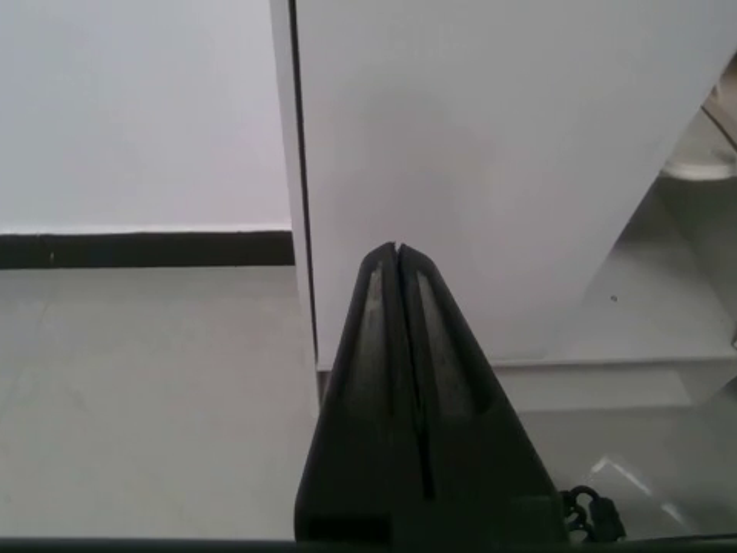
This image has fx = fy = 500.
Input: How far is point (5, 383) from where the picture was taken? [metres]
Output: about 0.604 m
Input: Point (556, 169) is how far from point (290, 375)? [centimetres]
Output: about 43.2 cm
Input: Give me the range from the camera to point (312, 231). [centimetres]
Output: about 33.8 cm
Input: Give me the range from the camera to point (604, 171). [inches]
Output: about 12.5 in
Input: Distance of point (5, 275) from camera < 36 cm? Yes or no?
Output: no
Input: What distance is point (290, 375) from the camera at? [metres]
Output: about 0.635 m
